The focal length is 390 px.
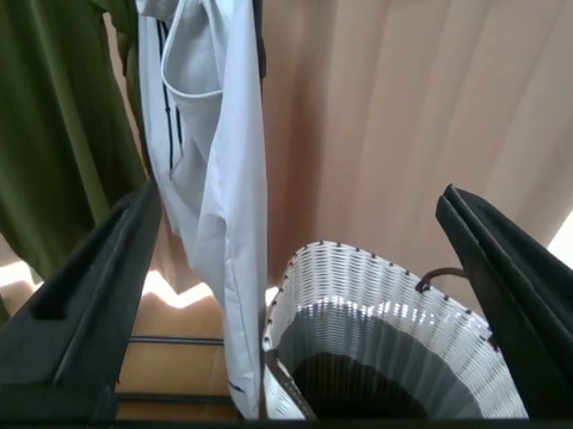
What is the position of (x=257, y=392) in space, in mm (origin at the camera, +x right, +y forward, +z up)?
(-42, 554, -255)

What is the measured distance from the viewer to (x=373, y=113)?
0.877 meters

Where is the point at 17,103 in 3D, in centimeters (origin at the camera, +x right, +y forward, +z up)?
(-38.8, 54.0, 16.1)

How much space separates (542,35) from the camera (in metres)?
0.793

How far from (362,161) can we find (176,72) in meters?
0.609

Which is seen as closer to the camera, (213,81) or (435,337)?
(213,81)

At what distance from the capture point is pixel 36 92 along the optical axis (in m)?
0.557

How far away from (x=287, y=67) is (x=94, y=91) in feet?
1.239

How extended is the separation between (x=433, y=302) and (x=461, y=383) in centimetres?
15.2

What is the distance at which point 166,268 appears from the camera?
1110 millimetres

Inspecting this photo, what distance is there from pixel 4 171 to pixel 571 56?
105.4 centimetres

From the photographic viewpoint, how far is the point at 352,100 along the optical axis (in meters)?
0.851

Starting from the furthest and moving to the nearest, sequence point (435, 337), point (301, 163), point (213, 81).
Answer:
point (301, 163)
point (435, 337)
point (213, 81)

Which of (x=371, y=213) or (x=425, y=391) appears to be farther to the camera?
(x=371, y=213)

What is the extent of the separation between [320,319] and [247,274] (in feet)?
1.149

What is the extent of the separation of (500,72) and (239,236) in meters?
0.701

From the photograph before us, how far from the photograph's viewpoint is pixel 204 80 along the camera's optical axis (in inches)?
18.25

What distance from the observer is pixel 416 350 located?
732 millimetres

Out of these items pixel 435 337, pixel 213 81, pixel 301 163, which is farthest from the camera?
pixel 301 163

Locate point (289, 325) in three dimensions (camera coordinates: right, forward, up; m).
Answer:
(0.005, 0.744, -0.213)

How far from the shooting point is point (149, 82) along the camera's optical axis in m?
0.515

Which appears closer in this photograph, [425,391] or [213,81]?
[213,81]

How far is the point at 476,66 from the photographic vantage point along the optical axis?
82.6cm
